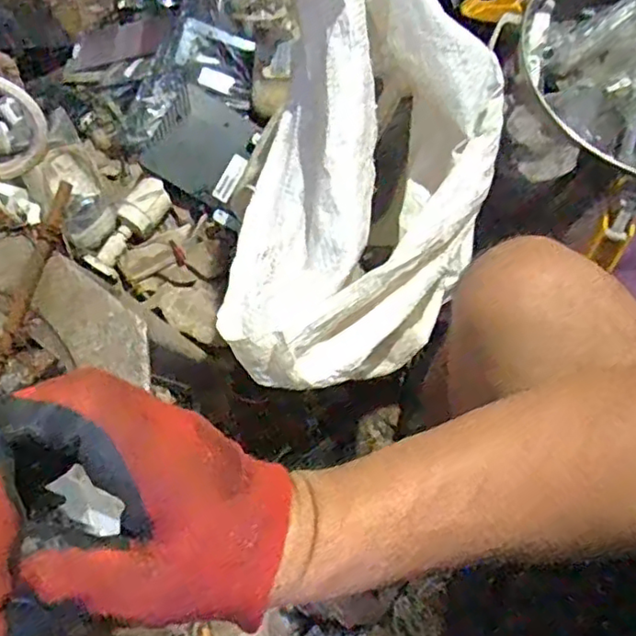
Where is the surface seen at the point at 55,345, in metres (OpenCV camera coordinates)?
(-0.233, 0.024, 0.540)

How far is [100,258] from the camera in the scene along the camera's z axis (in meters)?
0.902

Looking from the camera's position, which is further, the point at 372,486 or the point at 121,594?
the point at 372,486

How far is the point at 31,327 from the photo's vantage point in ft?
1.774

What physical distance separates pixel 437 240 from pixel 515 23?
30.0cm

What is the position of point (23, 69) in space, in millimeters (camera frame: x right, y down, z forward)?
(-507, -428, 1028)

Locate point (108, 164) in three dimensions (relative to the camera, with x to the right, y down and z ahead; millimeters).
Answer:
(-343, -251, 989)

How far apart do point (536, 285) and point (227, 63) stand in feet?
2.398

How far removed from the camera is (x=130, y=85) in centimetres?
98.7

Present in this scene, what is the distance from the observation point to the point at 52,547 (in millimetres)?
236

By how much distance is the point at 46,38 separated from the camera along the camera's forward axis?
3.424ft

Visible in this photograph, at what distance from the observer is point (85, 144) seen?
0.988m

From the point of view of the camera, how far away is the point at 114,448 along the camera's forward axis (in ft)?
0.746

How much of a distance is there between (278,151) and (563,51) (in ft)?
1.062

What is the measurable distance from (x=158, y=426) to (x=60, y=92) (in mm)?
968

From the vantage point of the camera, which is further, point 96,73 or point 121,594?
point 96,73

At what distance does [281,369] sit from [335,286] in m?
0.081

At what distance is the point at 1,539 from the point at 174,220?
2.664 ft

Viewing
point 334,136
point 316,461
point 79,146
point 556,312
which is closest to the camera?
point 556,312

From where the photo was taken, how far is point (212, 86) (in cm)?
96.7

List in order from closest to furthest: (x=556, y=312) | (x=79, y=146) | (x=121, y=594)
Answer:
(x=121, y=594)
(x=556, y=312)
(x=79, y=146)

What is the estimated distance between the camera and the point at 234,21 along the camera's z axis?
94.7 centimetres

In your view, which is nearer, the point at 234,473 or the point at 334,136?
the point at 234,473
